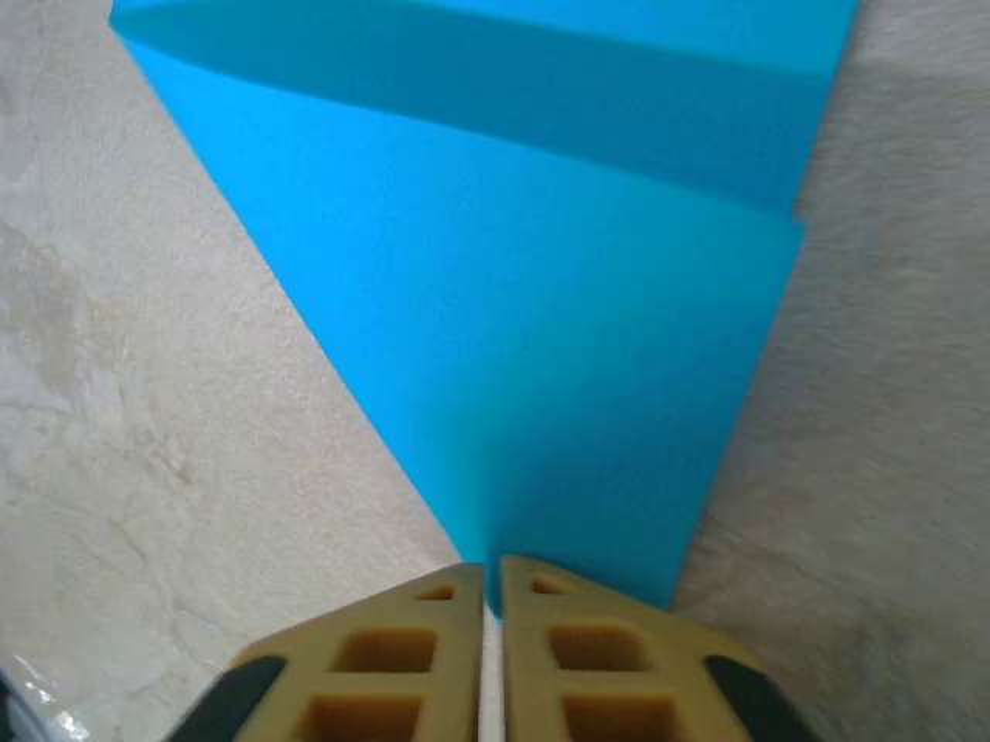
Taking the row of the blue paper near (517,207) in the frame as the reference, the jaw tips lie below it.
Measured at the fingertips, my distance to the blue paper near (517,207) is 57 mm.
